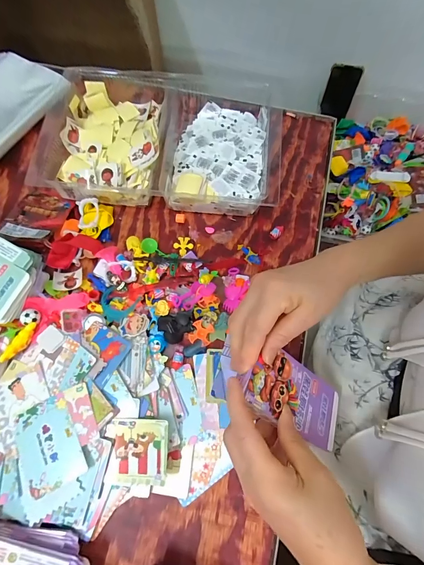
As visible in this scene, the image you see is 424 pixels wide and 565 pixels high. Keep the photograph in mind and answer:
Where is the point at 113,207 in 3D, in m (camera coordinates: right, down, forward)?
(-0.142, -0.108, 0.439)

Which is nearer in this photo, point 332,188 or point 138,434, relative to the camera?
point 138,434

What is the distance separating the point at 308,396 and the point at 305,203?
0.889 ft

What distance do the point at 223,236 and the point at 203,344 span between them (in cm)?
15.4

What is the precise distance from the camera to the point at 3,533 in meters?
0.299

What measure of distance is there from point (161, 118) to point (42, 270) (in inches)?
11.07

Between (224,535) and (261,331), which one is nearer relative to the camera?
(261,331)

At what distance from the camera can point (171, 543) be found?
319mm

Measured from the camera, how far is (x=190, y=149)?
1.521 ft

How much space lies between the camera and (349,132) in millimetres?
760

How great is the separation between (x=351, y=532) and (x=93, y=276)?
0.370 meters

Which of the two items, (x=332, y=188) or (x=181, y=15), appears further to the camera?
(x=181, y=15)

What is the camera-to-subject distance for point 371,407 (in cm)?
33.1

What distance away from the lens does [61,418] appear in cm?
33.1

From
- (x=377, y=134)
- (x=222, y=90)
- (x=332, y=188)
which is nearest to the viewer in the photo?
(x=332, y=188)

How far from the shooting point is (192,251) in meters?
0.415

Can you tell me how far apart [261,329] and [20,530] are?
0.316m

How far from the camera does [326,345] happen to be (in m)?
0.425

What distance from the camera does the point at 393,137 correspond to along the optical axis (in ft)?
2.428

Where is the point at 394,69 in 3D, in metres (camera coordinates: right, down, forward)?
(0.394, -0.461, 0.661)

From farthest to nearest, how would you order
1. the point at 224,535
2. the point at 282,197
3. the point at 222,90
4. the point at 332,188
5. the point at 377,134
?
the point at 222,90, the point at 377,134, the point at 332,188, the point at 282,197, the point at 224,535

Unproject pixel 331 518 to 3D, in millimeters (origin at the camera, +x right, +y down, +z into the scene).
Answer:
(86, 171, 221)

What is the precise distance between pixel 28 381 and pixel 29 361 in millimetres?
25
